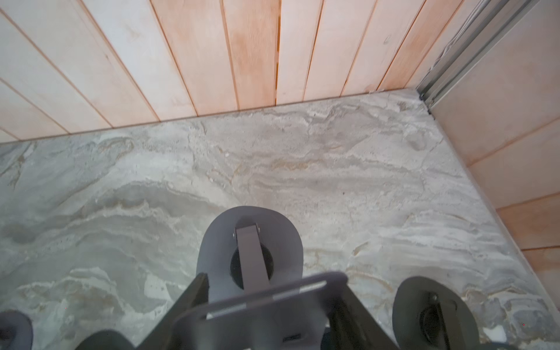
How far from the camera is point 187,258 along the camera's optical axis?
0.753 ft

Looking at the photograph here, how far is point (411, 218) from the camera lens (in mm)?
248

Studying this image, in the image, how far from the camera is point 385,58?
0.31 metres

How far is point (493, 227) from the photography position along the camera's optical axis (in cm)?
24.3

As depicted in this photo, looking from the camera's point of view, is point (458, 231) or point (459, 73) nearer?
point (458, 231)

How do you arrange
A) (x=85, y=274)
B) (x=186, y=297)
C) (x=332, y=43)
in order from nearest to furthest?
(x=186, y=297) < (x=85, y=274) < (x=332, y=43)

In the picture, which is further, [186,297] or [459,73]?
[459,73]

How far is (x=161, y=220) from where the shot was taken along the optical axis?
24.8cm

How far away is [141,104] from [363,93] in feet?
1.24

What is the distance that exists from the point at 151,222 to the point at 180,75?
0.19m

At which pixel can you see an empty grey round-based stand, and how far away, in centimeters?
(218, 241), 15.9 centimeters

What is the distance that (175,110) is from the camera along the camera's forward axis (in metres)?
0.32

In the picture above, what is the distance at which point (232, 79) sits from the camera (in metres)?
0.29

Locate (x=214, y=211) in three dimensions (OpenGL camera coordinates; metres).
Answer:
(-0.067, -0.048, -0.252)

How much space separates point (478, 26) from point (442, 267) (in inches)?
11.85

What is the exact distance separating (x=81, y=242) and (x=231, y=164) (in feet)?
0.66

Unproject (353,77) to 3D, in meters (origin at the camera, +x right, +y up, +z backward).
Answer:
(0.146, 0.146, -0.325)

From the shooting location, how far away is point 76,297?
0.21 m
